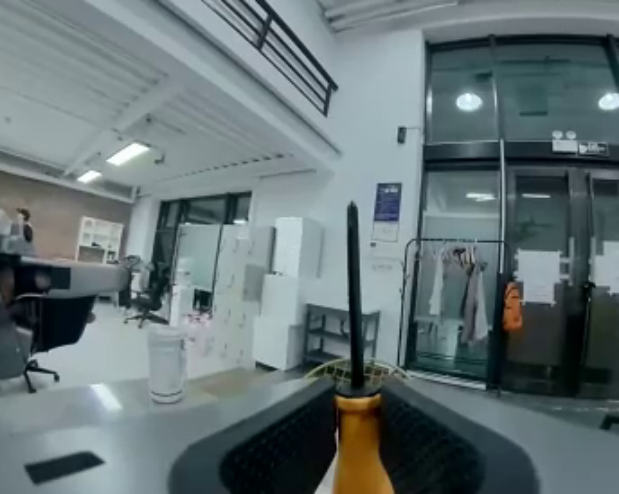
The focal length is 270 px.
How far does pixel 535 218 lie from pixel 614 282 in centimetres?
109.8

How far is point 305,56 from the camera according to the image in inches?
119.56

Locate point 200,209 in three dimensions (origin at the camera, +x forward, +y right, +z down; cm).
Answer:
(543.0, -220.1, -75.2)

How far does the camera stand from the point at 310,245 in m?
3.134

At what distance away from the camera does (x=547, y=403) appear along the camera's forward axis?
178.7cm

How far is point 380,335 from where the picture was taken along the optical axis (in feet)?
8.931

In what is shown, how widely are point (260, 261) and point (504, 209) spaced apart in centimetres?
282.4

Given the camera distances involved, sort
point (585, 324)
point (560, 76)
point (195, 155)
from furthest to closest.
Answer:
point (195, 155), point (560, 76), point (585, 324)

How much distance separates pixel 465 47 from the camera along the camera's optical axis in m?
2.919

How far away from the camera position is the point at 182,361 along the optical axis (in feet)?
2.099

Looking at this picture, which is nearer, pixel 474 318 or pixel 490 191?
pixel 474 318

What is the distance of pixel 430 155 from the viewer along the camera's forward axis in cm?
291.4

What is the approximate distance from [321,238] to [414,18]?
135.87 inches

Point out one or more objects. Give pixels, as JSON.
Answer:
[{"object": "orange-handled screwdriver", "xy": [353, 493]}]

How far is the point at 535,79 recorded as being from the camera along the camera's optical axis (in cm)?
235.7

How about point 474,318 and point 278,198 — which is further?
point 278,198

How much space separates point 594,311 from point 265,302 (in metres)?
3.532

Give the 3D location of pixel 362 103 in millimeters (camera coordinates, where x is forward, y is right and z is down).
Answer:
(3277, 647, -1899)
